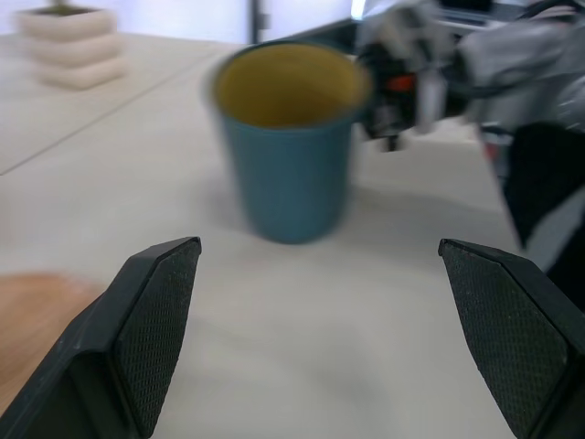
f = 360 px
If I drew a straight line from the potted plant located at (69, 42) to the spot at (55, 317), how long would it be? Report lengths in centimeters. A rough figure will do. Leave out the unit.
39
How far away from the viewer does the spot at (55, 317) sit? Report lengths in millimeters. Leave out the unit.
171
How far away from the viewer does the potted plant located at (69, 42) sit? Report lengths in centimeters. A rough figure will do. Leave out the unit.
42
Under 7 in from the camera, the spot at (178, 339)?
Yes.
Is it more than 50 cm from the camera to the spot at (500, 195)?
No.
